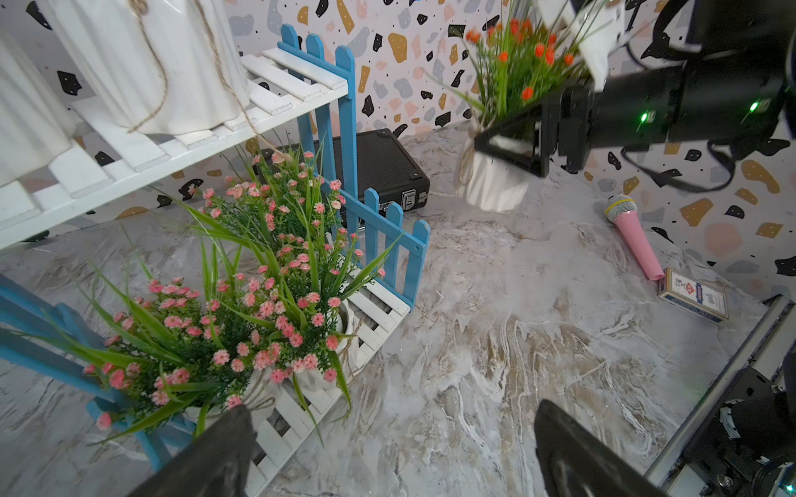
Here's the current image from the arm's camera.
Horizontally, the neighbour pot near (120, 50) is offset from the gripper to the left.
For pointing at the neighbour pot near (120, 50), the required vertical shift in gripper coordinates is up.
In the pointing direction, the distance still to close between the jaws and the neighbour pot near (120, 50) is 11.3 centimetres.
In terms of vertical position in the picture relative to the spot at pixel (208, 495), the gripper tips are further up.
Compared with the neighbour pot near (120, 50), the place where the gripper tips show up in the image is lower.
